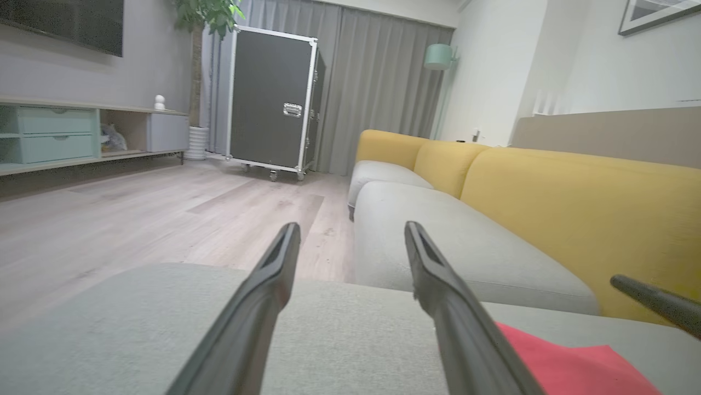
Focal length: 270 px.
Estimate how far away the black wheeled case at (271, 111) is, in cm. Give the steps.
True span ≈ 116.9 cm
Edges: (264, 167), (282, 32)
Apparent span = √((282 − 264)² + (167 − 32)²) = 136 px
Depth = focal length × true span ÷ apparent span = 270 × 116.9 ÷ 136 = 232.1 cm
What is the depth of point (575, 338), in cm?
36.6
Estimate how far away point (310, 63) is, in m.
2.30
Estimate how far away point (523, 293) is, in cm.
59.9
